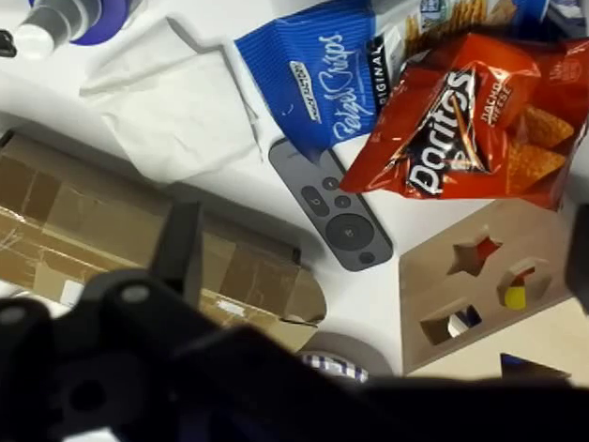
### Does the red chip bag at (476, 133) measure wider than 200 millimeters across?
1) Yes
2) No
2

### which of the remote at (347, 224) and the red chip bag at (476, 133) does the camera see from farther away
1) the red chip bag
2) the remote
2

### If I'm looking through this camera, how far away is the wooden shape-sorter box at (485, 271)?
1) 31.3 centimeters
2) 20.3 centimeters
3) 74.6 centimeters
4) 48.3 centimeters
4

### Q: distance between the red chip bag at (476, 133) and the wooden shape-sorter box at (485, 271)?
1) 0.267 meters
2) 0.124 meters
2

